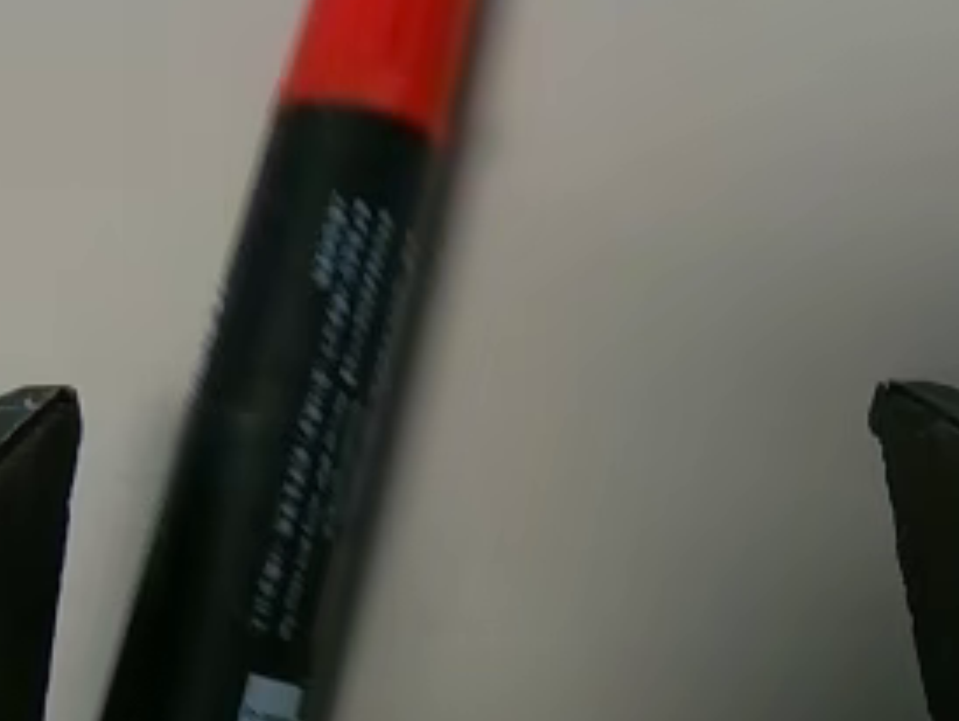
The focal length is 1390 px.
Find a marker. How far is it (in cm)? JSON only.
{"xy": [271, 463], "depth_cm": 12.7}
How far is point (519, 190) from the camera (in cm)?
14.7
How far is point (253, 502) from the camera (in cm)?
12.7
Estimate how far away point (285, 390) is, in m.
0.13
